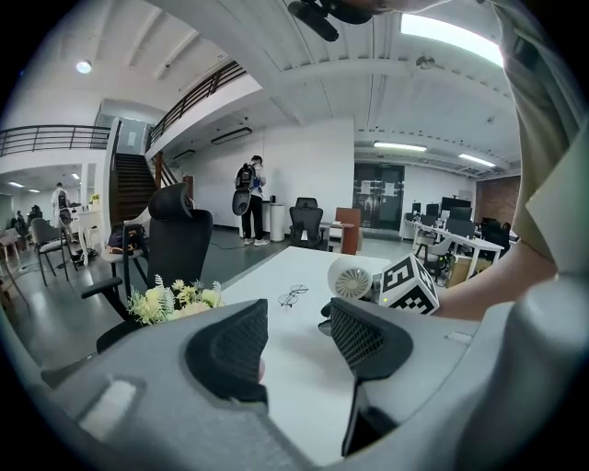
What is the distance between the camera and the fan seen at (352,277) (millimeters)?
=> 210 millimeters
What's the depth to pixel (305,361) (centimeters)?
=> 20.5 centimeters
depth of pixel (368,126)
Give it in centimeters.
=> 243.1 centimeters
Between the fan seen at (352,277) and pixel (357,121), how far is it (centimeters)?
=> 346.7 centimeters
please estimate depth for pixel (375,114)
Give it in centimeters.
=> 197.9 centimeters
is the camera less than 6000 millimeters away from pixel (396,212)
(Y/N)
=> Y
